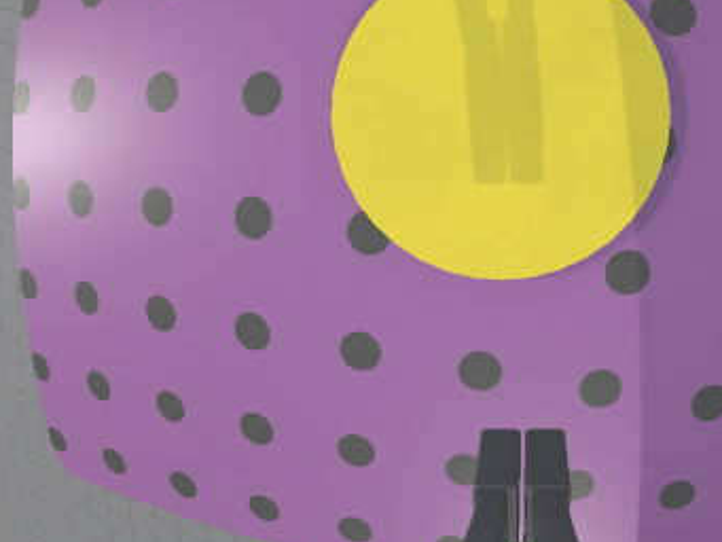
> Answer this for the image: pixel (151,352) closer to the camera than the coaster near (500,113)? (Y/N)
N.
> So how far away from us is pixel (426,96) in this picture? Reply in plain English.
The camera is separated from pixel (426,96) by 14.3 centimeters.
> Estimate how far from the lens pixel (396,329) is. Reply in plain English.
The z-distance from the camera to pixel (396,329) is 16.7 centimeters.
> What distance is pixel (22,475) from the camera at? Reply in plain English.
The range from the camera to pixel (22,475) is 25.4 centimeters.
